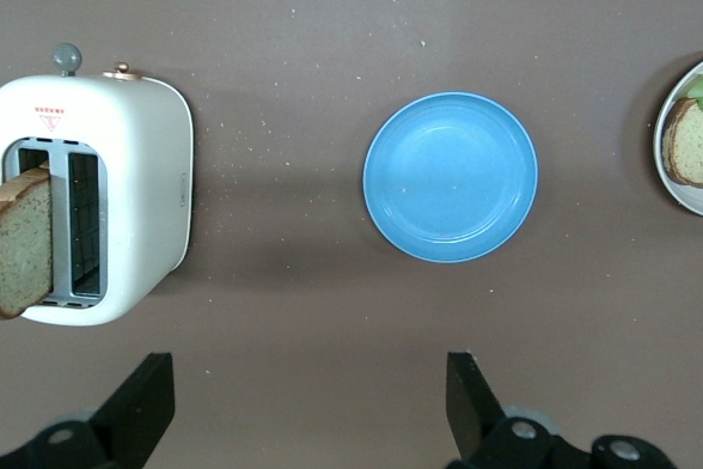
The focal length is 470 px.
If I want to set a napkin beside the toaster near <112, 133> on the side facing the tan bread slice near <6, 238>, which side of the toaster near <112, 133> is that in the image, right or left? left
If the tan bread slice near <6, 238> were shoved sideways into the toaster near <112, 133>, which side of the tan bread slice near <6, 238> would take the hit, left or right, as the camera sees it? right
